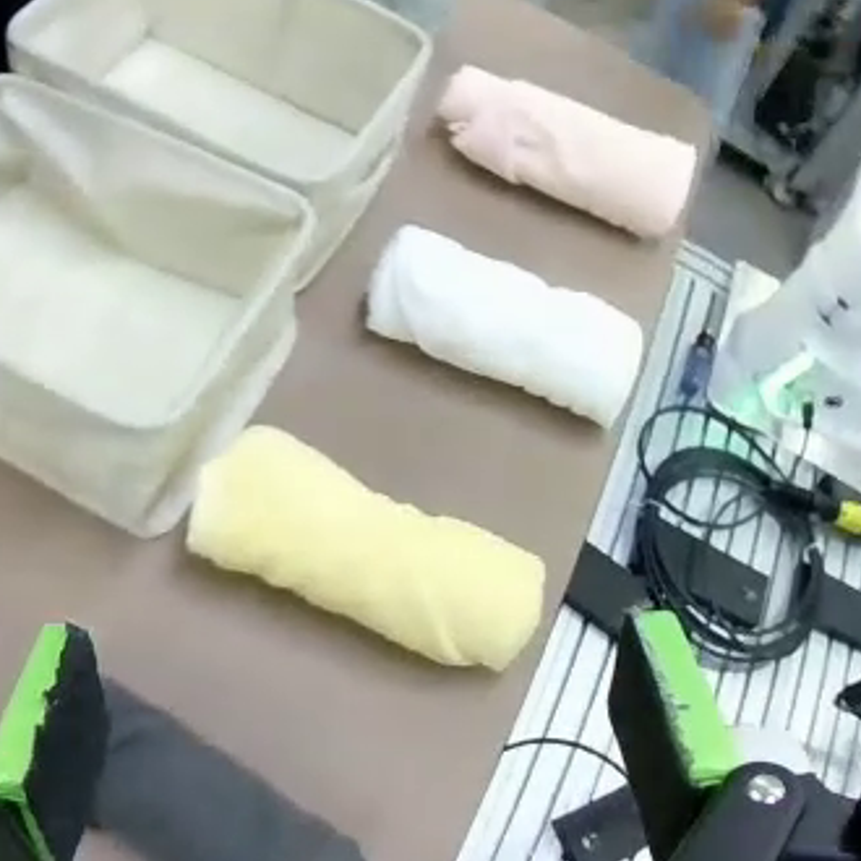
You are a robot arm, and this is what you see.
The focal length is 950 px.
**Figure out the length of the yellow roll at 431,583.
A: 0.23 meters
B: 0.40 meters**
A

**Could you tell me how long the white towel at 483,317 is in the real world?
A: 0.21 meters
B: 1.01 meters
C: 0.46 meters**
A

**The yellow roll at 431,583 width?
A: 0.02 meters
B: 0.04 meters
C: 0.08 meters
D: 0.03 meters**
C

**How wide is the white towel at 483,317 where the fingers would close on it?
A: 0.06 meters
B: 0.19 meters
C: 0.09 meters
D: 0.13 meters**
C

